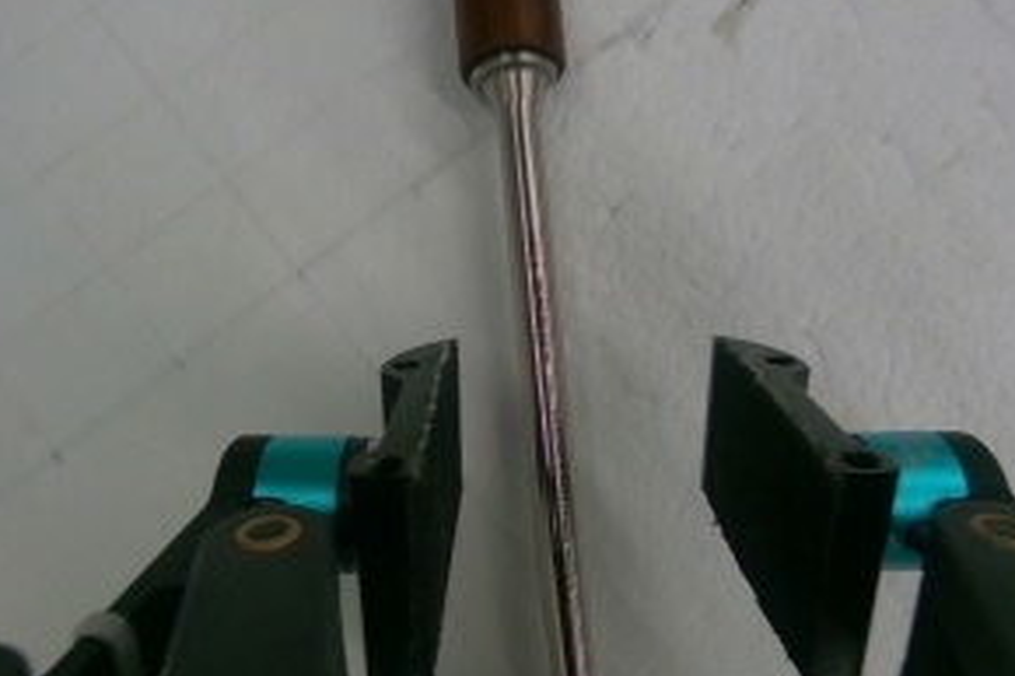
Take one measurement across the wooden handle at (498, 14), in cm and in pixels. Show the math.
True size: about 1.6 cm
Endpoints: (456, 17), (557, 11)
Size in the image = sqrt((557 - 456)^2 + (17 - 11)^2) = 101 px
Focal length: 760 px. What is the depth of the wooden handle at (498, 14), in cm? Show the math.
Depth = focal length * true size / size in the image = 760 * 1.6 / 101 = 12.0 cm
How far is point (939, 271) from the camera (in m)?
0.130
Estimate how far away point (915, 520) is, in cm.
7.4
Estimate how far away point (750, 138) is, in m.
0.131
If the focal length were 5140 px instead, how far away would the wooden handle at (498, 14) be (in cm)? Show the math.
Depth = focal length * true size / size in the image = 5140 * 1.6 / 101 = 81.4 cm
